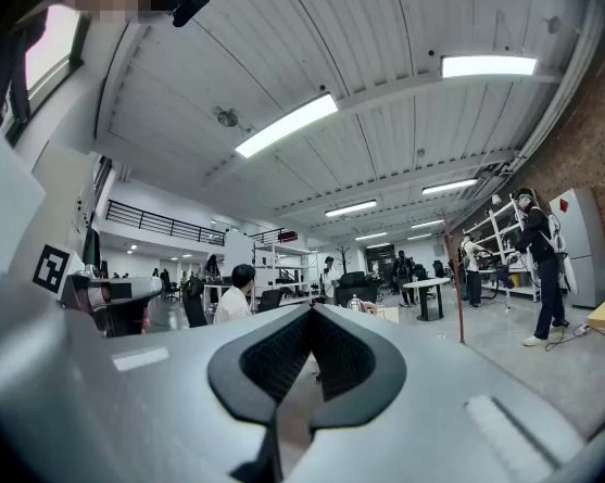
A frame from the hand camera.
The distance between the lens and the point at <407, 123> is 1.5 meters.
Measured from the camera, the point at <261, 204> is 3.6 meters away.
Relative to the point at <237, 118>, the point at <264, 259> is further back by 2.4 meters.
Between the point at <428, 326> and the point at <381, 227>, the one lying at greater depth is the point at <381, 227>.
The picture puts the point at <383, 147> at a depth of 1.9 meters.
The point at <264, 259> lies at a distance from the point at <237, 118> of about 2.8 meters.
